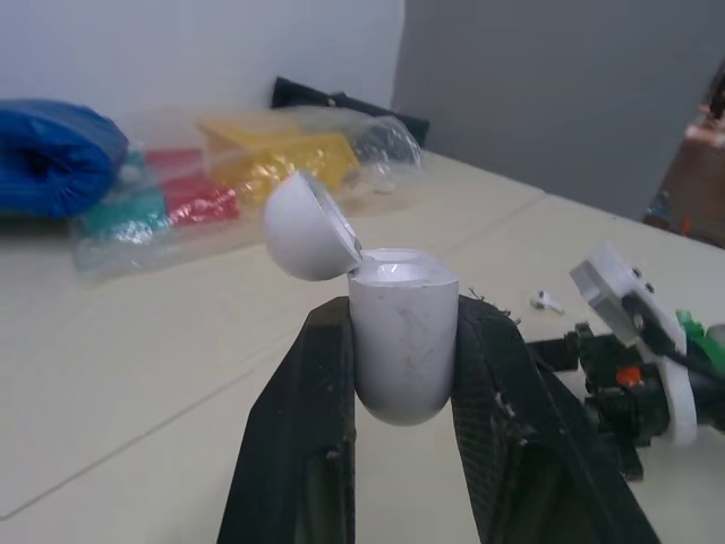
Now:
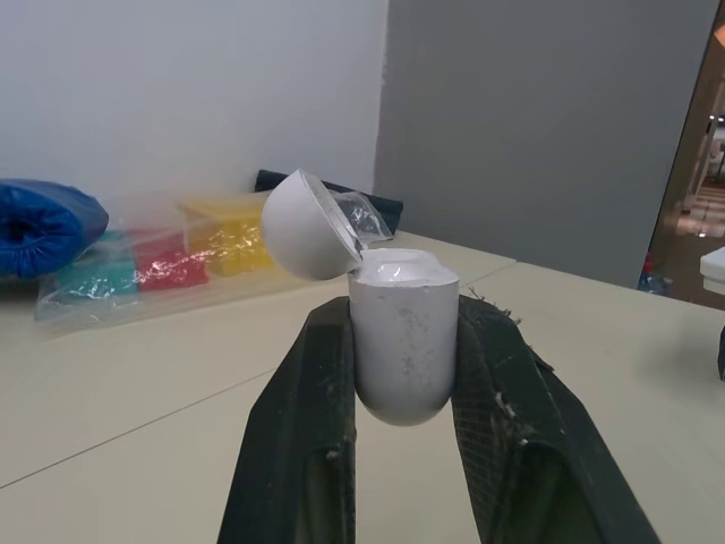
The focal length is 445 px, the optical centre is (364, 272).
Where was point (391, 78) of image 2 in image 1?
out of view
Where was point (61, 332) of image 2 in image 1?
[102, 278]
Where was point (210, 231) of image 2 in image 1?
[240, 163]
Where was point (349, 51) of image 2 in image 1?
out of view
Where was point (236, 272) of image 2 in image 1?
hidden
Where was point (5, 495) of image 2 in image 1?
[106, 468]
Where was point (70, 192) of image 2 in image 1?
[86, 114]
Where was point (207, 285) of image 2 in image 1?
[241, 222]
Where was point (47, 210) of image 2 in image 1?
[73, 145]
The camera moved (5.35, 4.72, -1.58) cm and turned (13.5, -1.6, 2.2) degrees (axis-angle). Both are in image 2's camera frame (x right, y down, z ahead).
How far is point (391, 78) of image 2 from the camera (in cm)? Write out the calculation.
In image 1: out of view, so can't triangulate
Estimated depth ≈ 93.1 cm
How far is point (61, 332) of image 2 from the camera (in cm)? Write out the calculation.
In image 1: (102, 278)
Lens distortion: small
Without the rotation = (102, 278) rotated by (-13.5, 1.6, -2.2) degrees = (112, 394)
Disparity in y = 394 − 332 = 62 px
Pixels from centre = 394 − 272 = 122 px
Depth = (focal length × move down − pixels from centre × move ahead) / disparity = (445 × 4.72 − 122 × (-1.58)) / 62 = (2100.4 − (-192.76)) / 62 = 2293.16 / 62 = 37.0 cm
